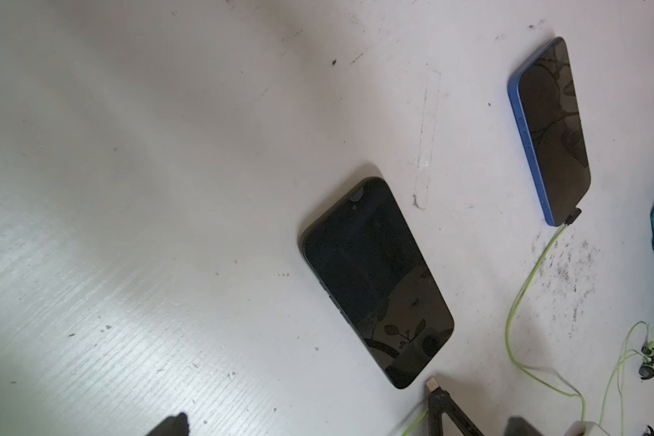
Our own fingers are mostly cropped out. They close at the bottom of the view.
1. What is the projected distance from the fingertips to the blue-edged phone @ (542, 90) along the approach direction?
23.8 cm.
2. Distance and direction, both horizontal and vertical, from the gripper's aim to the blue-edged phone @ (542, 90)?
Right: 16.6 cm and up: 7.8 cm.
